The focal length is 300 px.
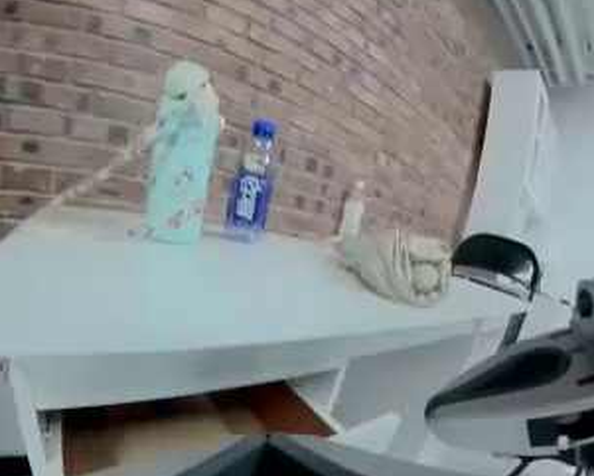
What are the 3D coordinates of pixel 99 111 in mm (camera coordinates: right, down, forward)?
(-408, -288, 548)

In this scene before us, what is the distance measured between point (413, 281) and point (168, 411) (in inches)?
14.88

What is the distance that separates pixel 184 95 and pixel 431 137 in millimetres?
1274

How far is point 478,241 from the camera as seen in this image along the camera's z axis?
1468 millimetres

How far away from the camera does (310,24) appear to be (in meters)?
0.831

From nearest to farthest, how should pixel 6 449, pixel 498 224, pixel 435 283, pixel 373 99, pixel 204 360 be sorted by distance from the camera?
pixel 204 360
pixel 435 283
pixel 6 449
pixel 373 99
pixel 498 224

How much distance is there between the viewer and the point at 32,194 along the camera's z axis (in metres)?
0.485

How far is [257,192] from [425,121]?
1089 mm

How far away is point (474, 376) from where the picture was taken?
17.6 cm

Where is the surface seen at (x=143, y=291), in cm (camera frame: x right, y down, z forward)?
(-9.8, 3.2, 17.3)

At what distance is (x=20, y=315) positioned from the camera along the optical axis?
9.9 cm

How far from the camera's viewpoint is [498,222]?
146.4 centimetres

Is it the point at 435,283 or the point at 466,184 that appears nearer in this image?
the point at 435,283

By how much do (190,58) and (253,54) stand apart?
0.175 meters

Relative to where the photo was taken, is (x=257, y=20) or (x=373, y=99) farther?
(x=373, y=99)

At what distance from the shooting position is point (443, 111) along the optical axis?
1352 mm

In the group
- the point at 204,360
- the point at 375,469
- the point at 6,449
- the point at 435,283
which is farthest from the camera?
the point at 6,449

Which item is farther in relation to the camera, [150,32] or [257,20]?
[257,20]

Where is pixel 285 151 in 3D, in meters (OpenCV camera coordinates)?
(-0.031, -0.252, 0.865)

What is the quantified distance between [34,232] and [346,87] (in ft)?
3.166

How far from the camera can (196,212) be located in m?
0.354

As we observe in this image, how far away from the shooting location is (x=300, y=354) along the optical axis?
0.902 ft

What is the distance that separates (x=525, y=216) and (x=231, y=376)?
6.421 feet
